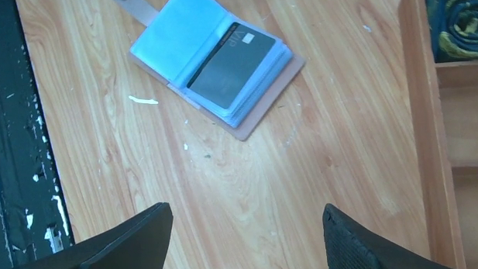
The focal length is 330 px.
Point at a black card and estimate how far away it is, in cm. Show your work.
Location: (233, 60)
Opposite edges: (206, 98), (254, 30)
Apparent span = √((254 - 206)² + (98 - 30)²) = 83 px
Real span ≈ 8.4 cm
Distance from the camera = focal length × real span / apparent span = 330 × 8.4 / 83 = 33.4 cm
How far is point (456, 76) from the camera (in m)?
0.285
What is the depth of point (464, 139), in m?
0.299
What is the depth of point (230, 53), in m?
0.329
